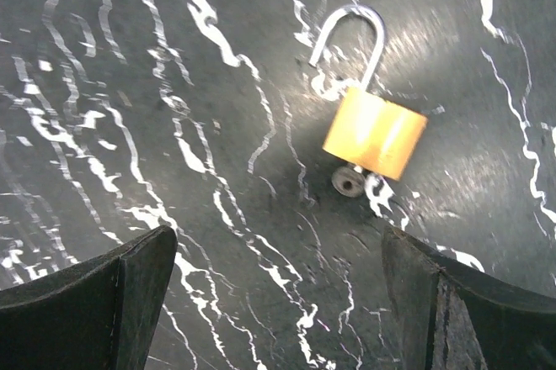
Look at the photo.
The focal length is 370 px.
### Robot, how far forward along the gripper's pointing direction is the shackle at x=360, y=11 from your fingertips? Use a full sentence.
For the fingertips to be even with the shackle at x=360, y=11, the arm must advance 5.0 inches.

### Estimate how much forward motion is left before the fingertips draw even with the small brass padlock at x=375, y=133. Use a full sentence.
To be level with the small brass padlock at x=375, y=133, the gripper must still advance 2.9 inches.

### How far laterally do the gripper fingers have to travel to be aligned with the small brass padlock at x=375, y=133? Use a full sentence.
The arm's lateral step to align the jaws with the small brass padlock at x=375, y=133 is 2.1 inches right.

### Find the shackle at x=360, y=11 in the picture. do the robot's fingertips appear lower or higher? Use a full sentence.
The robot's fingertips are lower in the picture.

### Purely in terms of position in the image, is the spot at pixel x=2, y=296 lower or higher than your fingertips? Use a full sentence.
In the image, the spot at pixel x=2, y=296 appears lower than the fingertips.

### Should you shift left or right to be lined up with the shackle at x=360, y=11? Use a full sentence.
For alignment with the shackle at x=360, y=11, the direction of travel is right.

